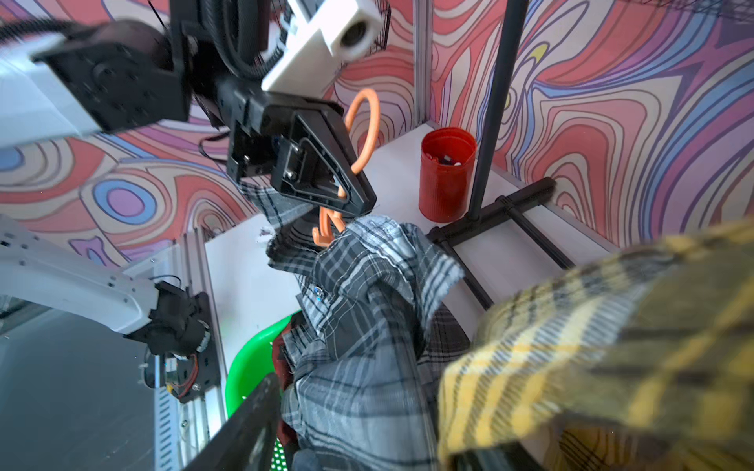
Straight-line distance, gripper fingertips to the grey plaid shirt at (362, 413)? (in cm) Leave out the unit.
6.0
